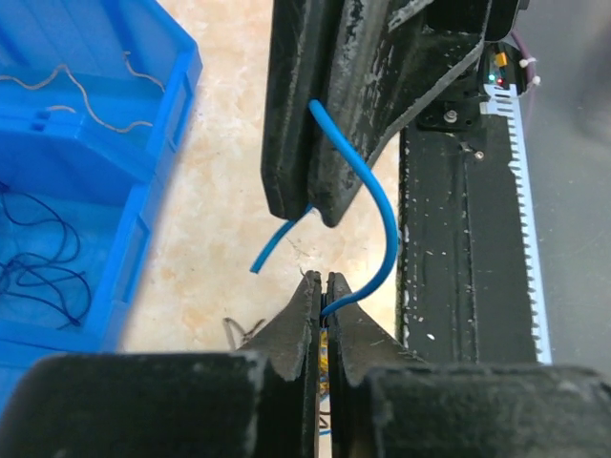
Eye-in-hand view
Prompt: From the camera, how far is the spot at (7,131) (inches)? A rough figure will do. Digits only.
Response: 12

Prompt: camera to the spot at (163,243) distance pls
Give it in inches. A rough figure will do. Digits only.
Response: 15

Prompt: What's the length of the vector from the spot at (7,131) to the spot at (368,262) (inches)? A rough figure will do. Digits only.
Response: 12

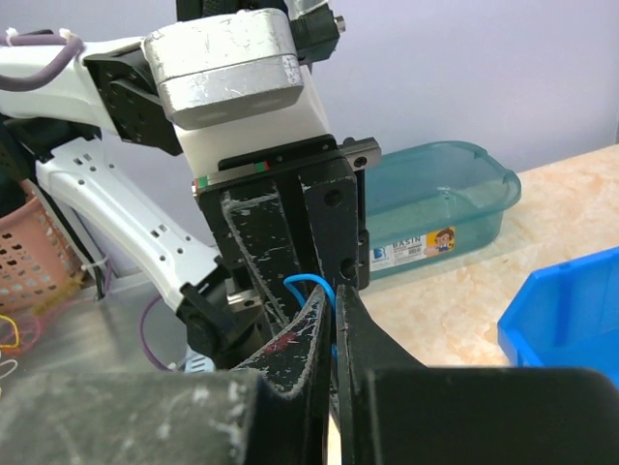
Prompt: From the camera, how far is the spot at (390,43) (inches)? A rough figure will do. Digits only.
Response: 25

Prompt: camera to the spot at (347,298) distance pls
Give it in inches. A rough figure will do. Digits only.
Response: 5

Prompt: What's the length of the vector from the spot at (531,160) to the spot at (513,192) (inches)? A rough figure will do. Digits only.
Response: 12

